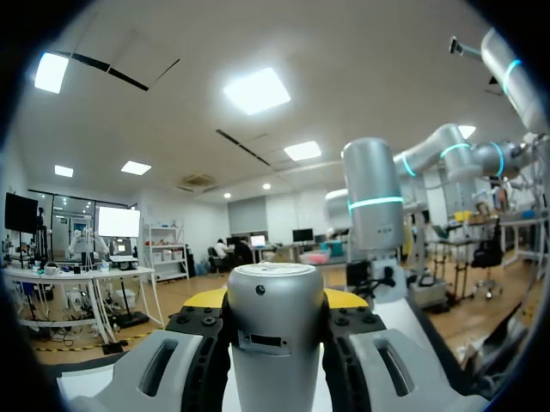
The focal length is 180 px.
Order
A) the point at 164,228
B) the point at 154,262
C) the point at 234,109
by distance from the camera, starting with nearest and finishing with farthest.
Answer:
the point at 234,109 < the point at 154,262 < the point at 164,228

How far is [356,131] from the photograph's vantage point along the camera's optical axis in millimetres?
2726

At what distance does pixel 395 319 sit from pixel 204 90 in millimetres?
2392

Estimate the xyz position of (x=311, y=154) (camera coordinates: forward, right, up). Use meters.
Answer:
(3.575, 0.663, 1.182)

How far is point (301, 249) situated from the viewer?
16.301ft

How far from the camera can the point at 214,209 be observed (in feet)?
19.543

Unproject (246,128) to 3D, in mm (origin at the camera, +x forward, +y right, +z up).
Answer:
(2505, -496, 1267)

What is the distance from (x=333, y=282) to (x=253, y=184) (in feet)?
10.711

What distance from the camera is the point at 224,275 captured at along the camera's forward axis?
489.3cm

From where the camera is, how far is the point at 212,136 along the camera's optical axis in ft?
8.416

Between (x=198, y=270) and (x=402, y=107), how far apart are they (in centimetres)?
628.6

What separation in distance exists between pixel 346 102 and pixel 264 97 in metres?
1.113

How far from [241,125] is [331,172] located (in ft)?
9.051

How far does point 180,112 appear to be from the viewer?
183.1cm

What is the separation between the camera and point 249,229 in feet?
18.777

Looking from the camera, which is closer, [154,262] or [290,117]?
[290,117]

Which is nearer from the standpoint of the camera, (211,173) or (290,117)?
(290,117)

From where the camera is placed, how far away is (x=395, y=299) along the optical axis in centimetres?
22.6

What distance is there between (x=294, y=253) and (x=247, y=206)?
2.138 m

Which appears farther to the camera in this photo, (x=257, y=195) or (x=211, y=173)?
(x=257, y=195)

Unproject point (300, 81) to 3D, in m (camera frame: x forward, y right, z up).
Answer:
(1.654, 0.238, 1.482)

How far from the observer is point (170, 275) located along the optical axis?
156.30 inches

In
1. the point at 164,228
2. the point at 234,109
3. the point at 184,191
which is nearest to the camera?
the point at 234,109
